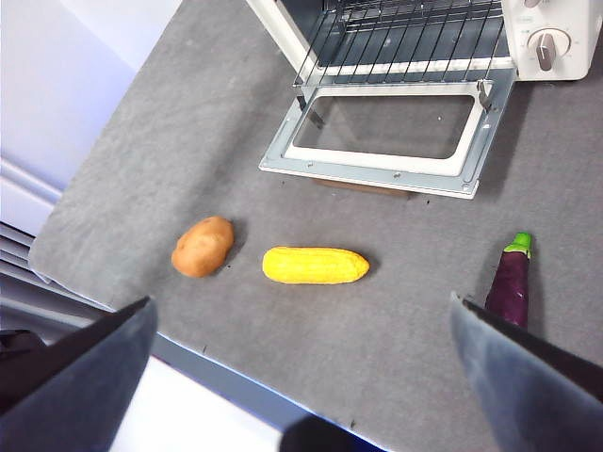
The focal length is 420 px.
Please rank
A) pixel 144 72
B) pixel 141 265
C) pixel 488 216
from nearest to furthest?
pixel 488 216
pixel 141 265
pixel 144 72

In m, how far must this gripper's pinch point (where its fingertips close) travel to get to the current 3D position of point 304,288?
0.378

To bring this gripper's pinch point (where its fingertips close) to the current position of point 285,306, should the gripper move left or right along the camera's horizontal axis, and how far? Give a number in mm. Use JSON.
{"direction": "left", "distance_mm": 29}

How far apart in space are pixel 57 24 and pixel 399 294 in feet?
4.807

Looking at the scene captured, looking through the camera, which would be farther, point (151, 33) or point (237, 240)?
point (151, 33)

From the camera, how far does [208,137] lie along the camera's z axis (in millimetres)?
733

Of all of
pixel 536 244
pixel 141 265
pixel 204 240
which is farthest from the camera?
pixel 141 265

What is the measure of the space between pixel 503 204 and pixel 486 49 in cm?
18.2

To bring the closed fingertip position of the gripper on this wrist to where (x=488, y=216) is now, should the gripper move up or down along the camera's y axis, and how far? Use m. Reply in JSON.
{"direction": "up", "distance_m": 0.035}

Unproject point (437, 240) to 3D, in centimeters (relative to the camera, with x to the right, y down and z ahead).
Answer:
(13.8, 1.7, 45.6)

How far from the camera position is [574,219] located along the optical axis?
400mm

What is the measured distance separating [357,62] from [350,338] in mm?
371

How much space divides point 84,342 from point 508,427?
0.100m

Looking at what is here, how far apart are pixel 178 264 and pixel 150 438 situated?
214 mm

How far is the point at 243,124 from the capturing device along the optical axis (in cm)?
70.3

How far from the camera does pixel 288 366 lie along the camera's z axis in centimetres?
47.5

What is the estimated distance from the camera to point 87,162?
896mm

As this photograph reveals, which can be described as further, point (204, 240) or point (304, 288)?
point (204, 240)

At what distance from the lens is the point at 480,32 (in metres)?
0.486

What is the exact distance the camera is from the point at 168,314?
596mm

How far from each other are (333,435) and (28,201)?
4.734 ft

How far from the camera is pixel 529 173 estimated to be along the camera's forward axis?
0.440 m

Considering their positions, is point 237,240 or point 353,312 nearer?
point 353,312

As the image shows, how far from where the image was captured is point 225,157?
68.8 cm

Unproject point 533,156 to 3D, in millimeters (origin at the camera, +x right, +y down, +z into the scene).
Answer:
(234, -71, 445)

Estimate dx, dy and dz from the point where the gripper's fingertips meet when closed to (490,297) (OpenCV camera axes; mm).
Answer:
(162, 39, 247)

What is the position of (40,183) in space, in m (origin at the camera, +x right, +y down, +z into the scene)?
(-0.911, -0.142, 1.452)
